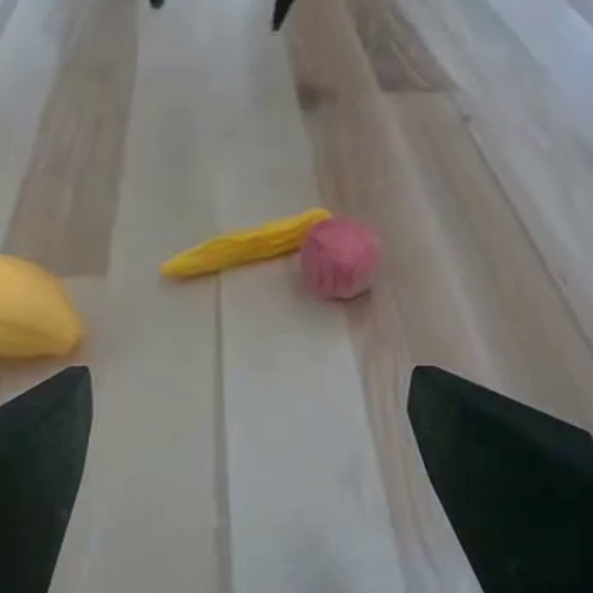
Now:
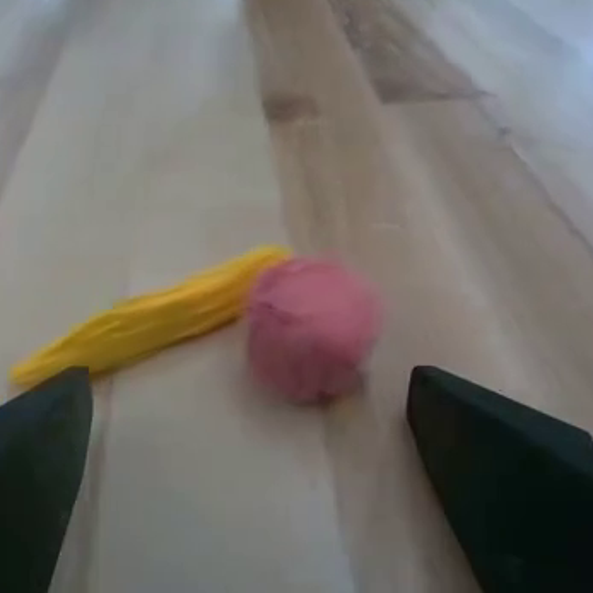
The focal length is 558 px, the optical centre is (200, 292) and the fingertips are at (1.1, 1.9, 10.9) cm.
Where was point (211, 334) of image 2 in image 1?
[278, 257]
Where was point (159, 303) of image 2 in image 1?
[249, 236]
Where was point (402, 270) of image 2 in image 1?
[392, 219]
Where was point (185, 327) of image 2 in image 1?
[264, 251]
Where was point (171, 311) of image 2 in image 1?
[256, 242]
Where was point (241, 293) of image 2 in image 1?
[300, 234]
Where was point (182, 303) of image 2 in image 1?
[262, 237]
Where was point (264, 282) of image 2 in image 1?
[314, 226]
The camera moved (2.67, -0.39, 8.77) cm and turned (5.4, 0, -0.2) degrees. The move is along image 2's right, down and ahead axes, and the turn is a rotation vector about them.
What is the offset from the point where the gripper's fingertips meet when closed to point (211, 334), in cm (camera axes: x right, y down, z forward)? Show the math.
Same point in image 1: (278, 257)
Lens distortion: small
Without the rotation = (278, 257) rotated by (-5.4, 0, 0.2) degrees = (278, 310)
Shift in x = 278 - 211 = 67 px
Pixels from centre = 278 - 200 = 78 px
Depth = (focal length * move right - pixels from centre * move ahead) / shift = (558 * 2.67 - 78 * 8.77) / 67 = (1489.86 - 684.06) / 67 = 805.8 / 67 = 12.0 cm
Right of the camera = (x - centre x) * depth / focal length = (211 - 200) * 12.0 / 558 = 0.2 cm
Down from the camera = (y - centre y) * depth / focal length = (334 - 292) * 12.0 / 558 = 0.9 cm
Offset = (right, down, depth) - fingertips = (0.2, 0.9, 12.0) - (1.1, 1.9, 10.9) = (-0.9, -1.0, 1.1) cm
Between the fingers? maybe
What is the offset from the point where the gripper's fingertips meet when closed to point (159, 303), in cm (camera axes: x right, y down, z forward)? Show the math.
Same point in image 1: (249, 236)
Lens distortion: small
Without the rotation = (249, 236) rotated by (-5.4, 0, 0.2) degrees = (249, 289)
Shift in x = 249 - 159 = 90 px
Pixels from centre = 249 - 200 = 49 px
Depth = (focal length * move right - pixels from centre * move ahead) / shift = (558 * 2.67 - 49 * 8.77) / 90 = (1489.86 - 429.73) / 90 = 1060.13 / 90 = 11.8 cm
Right of the camera = (x - centre x) * depth / focal length = (159 - 200) * 11.8 / 558 = -0.9 cm
Down from the camera = (y - centre y) * depth / focal length = (303 - 292) * 11.8 / 558 = 0.2 cm
Offset = (right, down, depth) - fingertips = (-0.9, 0.2, 11.8) - (1.1, 1.9, 10.9) = (-2.0, -1.7, 0.9) cm
Between the fingers? maybe
